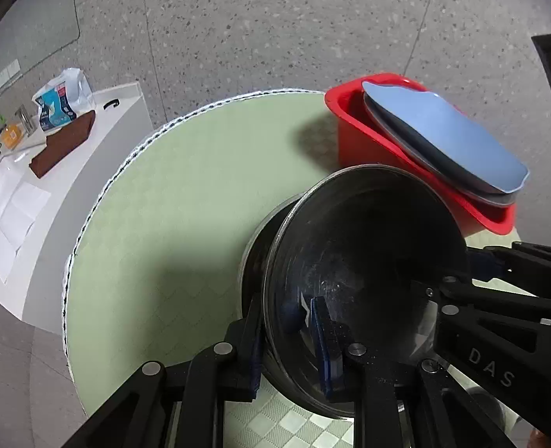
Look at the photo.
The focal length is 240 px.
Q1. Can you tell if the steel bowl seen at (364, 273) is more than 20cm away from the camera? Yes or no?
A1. No.

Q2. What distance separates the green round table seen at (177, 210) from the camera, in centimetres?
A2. 25.1

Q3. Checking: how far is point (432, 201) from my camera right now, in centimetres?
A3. 12.3

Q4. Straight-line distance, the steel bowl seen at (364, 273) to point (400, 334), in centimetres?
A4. 4.9

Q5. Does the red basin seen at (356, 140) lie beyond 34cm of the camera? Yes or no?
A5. No.

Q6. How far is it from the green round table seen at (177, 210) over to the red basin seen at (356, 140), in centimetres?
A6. 20.3

